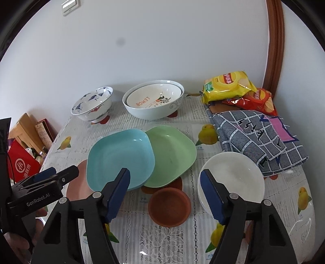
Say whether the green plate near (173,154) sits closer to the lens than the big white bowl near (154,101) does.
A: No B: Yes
B
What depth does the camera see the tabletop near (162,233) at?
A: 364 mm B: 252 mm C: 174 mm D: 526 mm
C
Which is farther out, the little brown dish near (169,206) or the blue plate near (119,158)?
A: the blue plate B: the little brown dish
A
